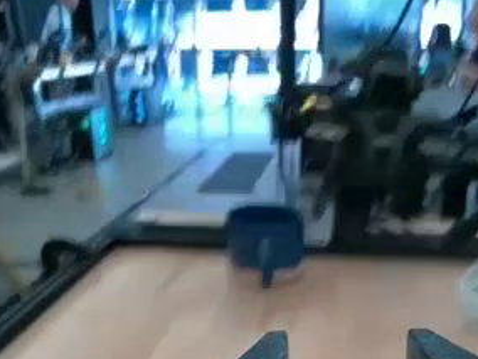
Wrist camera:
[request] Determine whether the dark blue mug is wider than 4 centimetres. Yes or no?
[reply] Yes.
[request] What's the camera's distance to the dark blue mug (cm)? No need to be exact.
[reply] Somewhere near 67 centimetres.
